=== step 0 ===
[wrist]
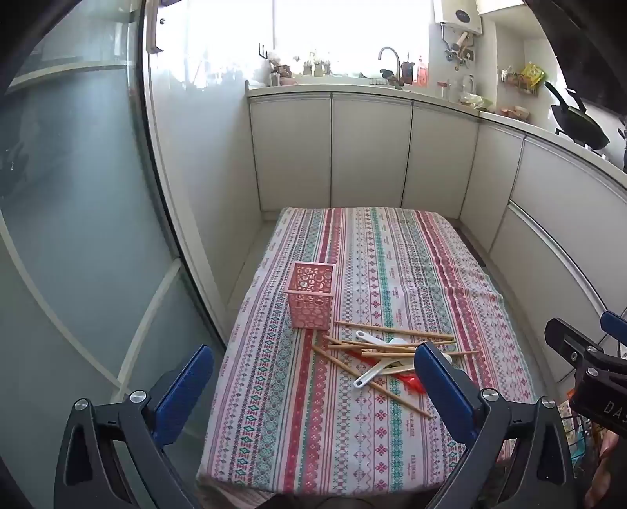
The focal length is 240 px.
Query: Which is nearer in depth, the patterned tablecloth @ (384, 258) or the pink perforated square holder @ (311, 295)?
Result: The pink perforated square holder.
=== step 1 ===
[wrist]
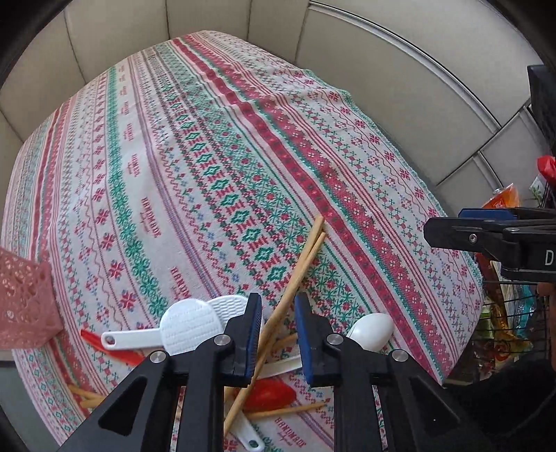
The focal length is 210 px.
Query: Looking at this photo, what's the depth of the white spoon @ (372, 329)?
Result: 15.1 centimetres.
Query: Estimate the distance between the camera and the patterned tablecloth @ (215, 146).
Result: 19.2 centimetres.
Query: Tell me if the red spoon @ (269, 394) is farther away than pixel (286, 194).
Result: No.
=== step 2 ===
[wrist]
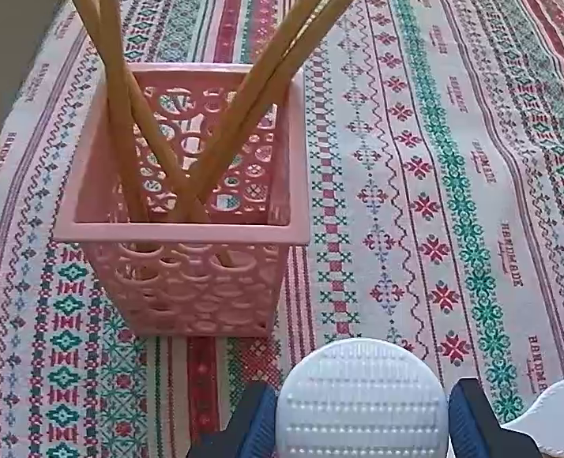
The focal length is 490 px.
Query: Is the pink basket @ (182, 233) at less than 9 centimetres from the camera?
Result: No.
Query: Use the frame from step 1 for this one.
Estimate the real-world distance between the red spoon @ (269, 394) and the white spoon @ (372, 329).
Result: 9.5 centimetres.
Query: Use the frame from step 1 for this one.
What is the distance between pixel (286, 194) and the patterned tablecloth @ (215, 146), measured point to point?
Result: 8.9 centimetres.
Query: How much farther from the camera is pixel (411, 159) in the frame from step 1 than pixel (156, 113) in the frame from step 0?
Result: 32.7 centimetres.
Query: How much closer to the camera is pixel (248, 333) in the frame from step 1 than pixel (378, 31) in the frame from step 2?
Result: 29.8 centimetres.
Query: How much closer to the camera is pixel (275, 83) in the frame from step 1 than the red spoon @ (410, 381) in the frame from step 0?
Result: 10.6 centimetres.
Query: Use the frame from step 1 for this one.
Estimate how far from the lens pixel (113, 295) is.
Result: 13.6 centimetres.
